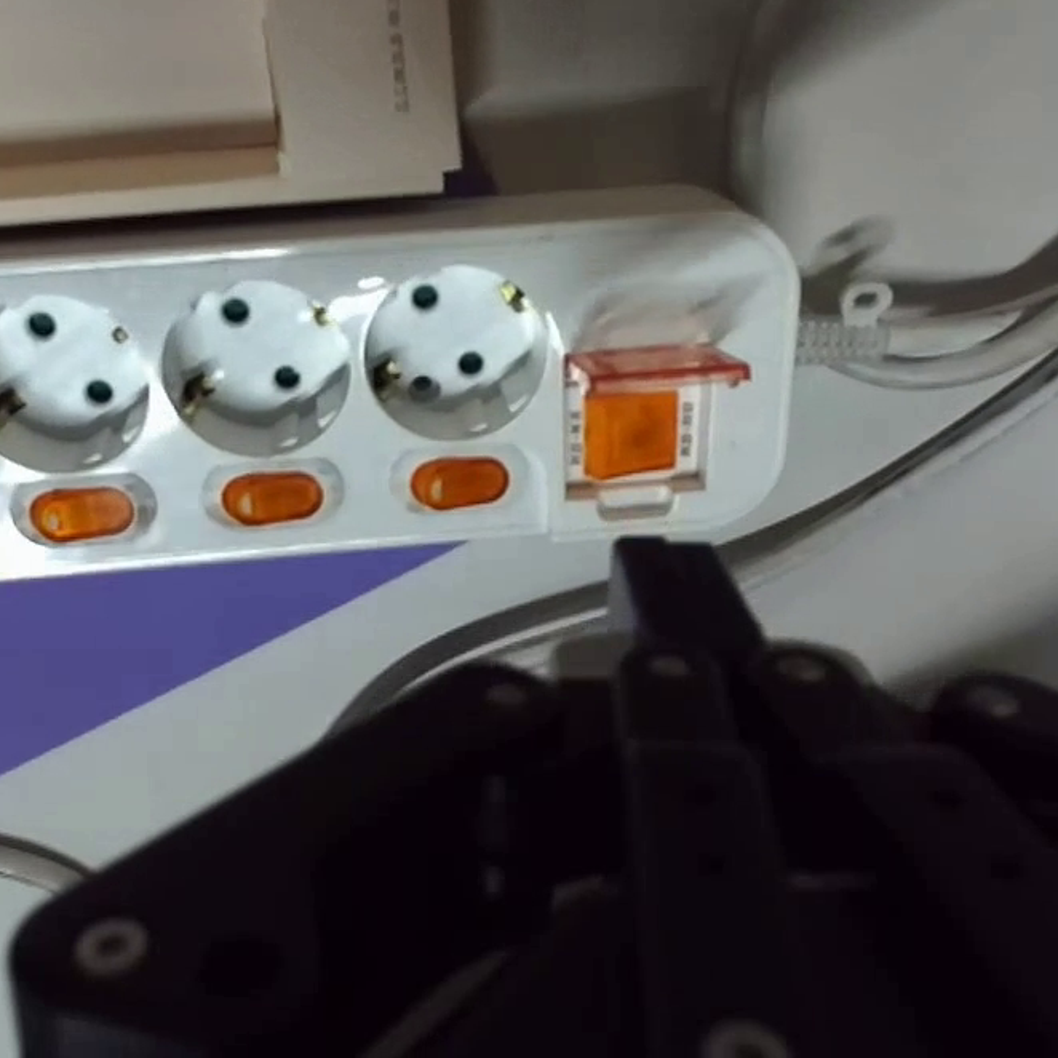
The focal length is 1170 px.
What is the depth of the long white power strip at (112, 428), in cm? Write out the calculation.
Physical size ≈ 7.4 cm
Edge pixels: (99, 240), (123, 567)
Size in the image = √((123 - 99)² + (567 - 240)²) = 328 px
Depth = focal length · physical size / size in the image = 1170 · 7.4 / 328 = 26.4 cm
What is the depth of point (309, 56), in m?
0.233
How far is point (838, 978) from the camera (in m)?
0.084
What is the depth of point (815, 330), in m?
0.280
